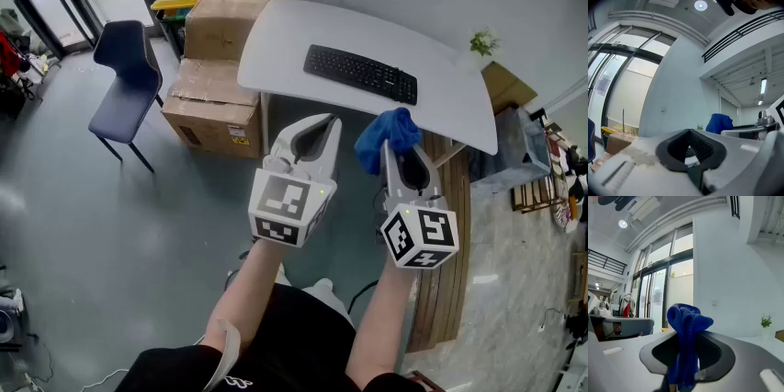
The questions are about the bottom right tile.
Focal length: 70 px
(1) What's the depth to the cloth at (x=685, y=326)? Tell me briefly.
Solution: The cloth at (x=685, y=326) sits about 9 cm away.
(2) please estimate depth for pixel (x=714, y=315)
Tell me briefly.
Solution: 102 cm.
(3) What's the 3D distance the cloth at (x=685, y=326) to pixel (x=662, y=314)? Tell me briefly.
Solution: 192 cm or so.
